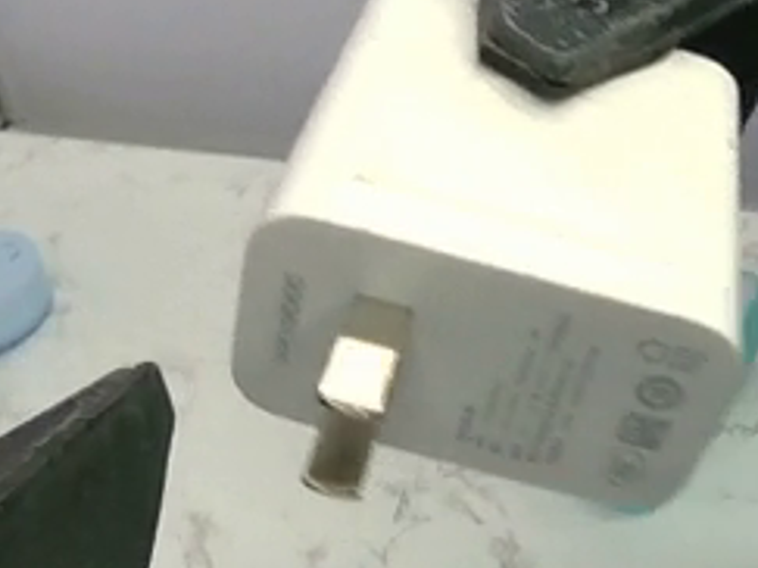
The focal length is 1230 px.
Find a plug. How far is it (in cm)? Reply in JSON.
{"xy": [513, 269], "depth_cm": 12.9}
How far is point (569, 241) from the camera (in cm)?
13.4
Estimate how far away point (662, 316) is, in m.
0.130
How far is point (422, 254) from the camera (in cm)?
12.9
